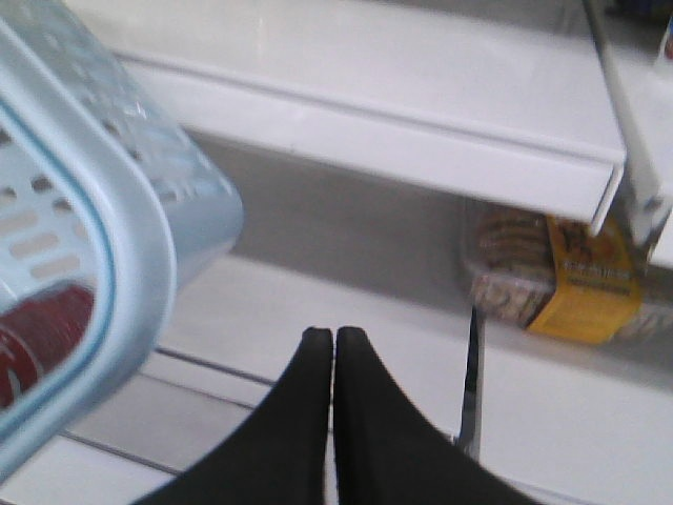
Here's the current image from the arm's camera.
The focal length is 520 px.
- Now find how far the surface at (421, 374) is from the surface at (508, 152). (Unit: inches) Reply in plain English.
- Somewhere around 11.7 inches.
- How much distance lies between the surface at (199, 229) and the surface at (83, 361), point to point in inches? Reply in plain English.
- Roughly 3.4 inches in a straight line.
- Give the depth of the surface at (508, 152) relative to the camera. (Unit: inches) Reply in plain English.
- I'd say 10.2 inches.
- For this photo, is the surface at (277, 273) or the surface at (83, 361) closer to the camera? Reply in plain English.
- the surface at (83, 361)
- Is the camera more than 50 inches away from the surface at (586, 372)?
- No
- What is the distance between the camera and the surface at (199, 229) in inches? Reply in plain English.
- Close to 8.8 inches.
- Using depth, how far is the surface at (277, 273) from the surface at (586, 372) in inches? Reply in plain English.
- It's about 13.1 inches.
- Depth to the surface at (240, 325), please. (Unit: inches) Reply in plain English.
- Looks like 20.5 inches.
